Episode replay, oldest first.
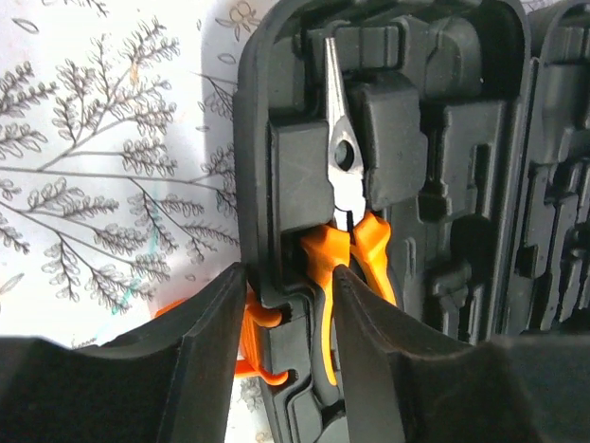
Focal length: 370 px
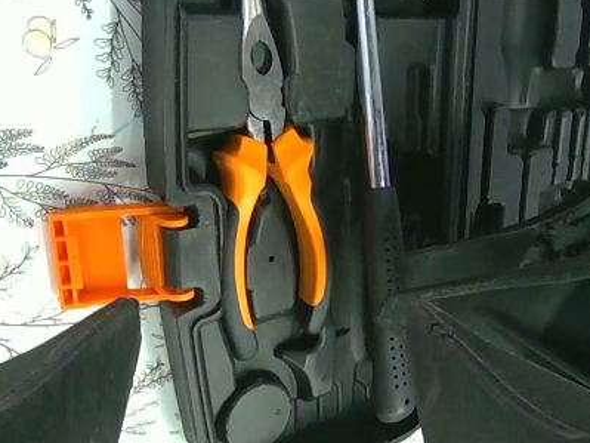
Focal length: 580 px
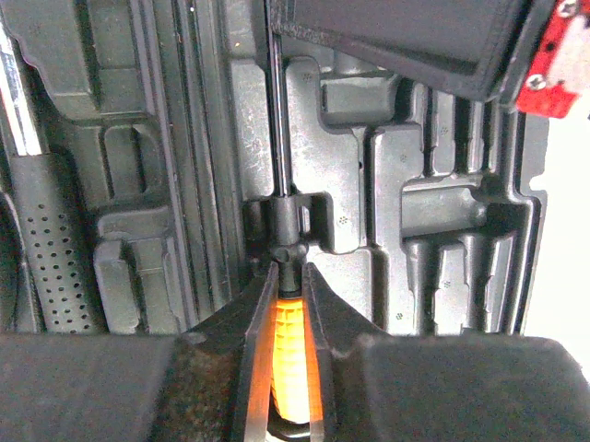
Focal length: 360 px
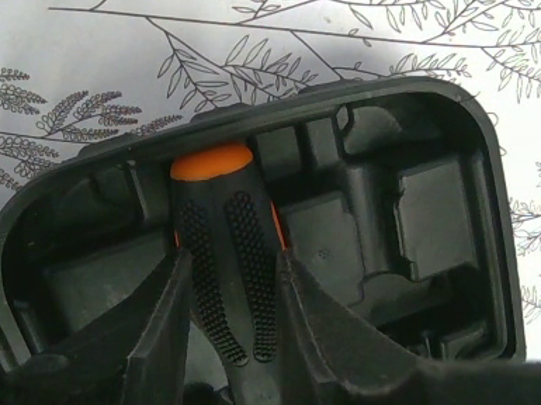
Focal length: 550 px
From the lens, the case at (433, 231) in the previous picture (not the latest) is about 17.3 cm away.
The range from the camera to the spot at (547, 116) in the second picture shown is 33.6 cm.
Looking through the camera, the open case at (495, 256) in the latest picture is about 17.9 cm away.
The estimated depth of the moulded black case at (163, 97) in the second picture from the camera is 18.7 cm.
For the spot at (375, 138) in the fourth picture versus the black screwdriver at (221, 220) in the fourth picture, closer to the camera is the black screwdriver at (221, 220) in the fourth picture.
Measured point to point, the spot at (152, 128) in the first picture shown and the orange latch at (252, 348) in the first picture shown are 9.3 cm apart.
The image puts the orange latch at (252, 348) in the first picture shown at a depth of 15.0 cm.
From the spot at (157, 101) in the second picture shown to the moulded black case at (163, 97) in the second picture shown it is 0.4 cm.
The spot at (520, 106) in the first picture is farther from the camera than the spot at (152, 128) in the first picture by 4.8 cm.
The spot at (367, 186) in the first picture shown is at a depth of 15.3 cm.
